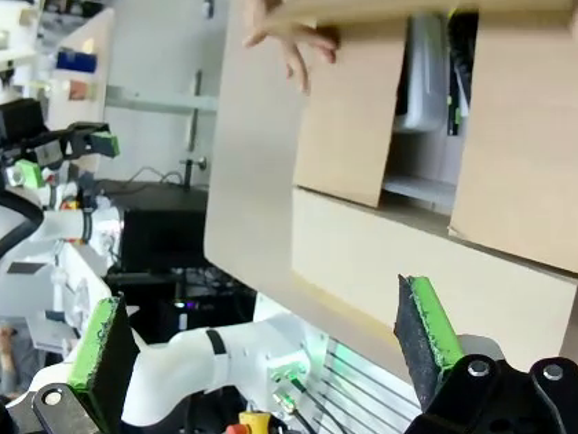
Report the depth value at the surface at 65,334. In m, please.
around 2.062 meters

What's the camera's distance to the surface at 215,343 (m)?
around 0.825 meters

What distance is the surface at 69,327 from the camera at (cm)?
around 214.2 centimeters

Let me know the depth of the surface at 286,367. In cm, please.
around 87.4 centimeters

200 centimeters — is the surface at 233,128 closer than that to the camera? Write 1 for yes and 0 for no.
1

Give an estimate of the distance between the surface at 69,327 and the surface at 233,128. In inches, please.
around 66.5 inches

